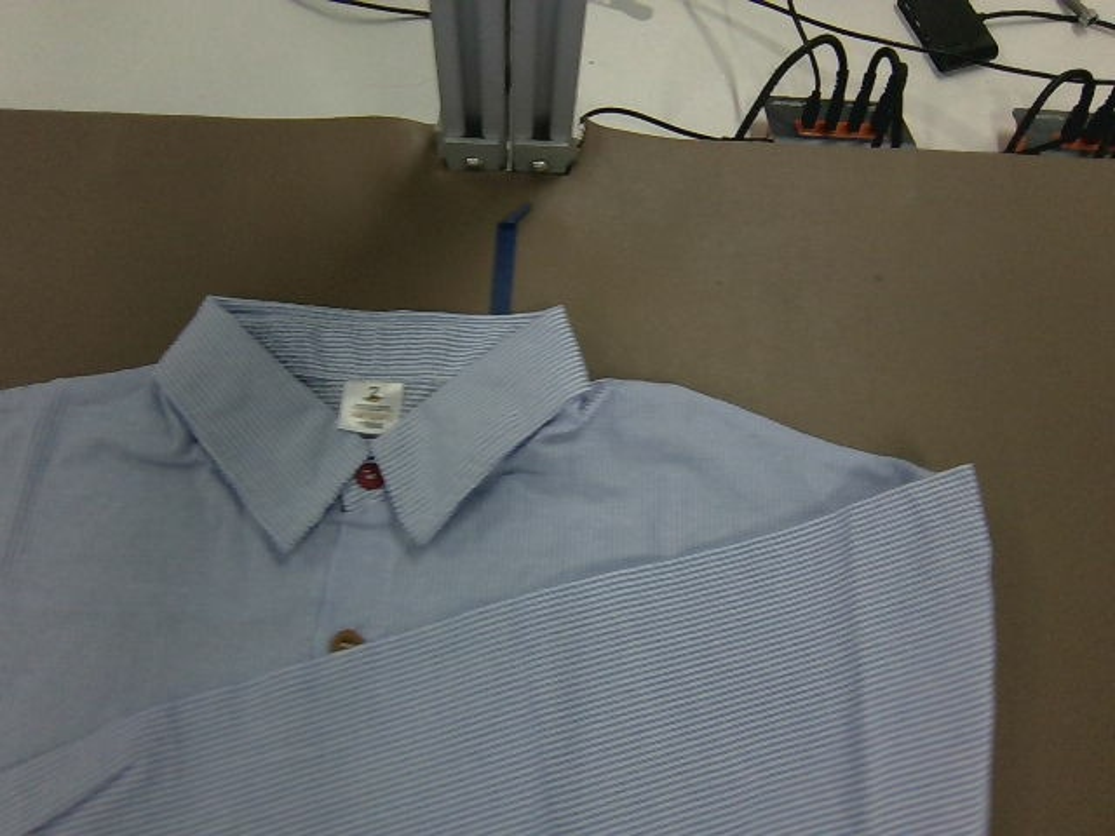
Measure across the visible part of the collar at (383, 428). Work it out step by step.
True size: about 14.9 cm
Opposite edges: (187, 422), (532, 433)
Size in the image = sqrt((532 - 187)^2 + (433 - 422)^2) = 345 px
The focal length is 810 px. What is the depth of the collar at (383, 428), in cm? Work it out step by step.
Depth = focal length * true size / size in the image = 810 * 14.9 / 345 = 35.0 cm
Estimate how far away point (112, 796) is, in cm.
30.0
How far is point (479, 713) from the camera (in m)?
0.316
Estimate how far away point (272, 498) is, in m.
0.340
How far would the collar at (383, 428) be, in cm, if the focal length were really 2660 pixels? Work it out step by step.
Depth = focal length * true size / size in the image = 2660 * 14.9 / 345 = 114.9 cm
